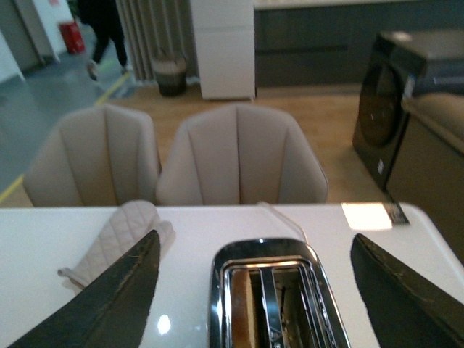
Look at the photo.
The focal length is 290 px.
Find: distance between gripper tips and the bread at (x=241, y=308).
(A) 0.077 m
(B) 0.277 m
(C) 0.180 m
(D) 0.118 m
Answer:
B
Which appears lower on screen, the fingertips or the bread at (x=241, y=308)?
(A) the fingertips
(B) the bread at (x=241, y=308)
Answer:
B
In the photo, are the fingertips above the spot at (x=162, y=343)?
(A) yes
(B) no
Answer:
A
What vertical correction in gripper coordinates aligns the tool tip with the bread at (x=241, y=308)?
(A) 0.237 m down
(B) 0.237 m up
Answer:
A
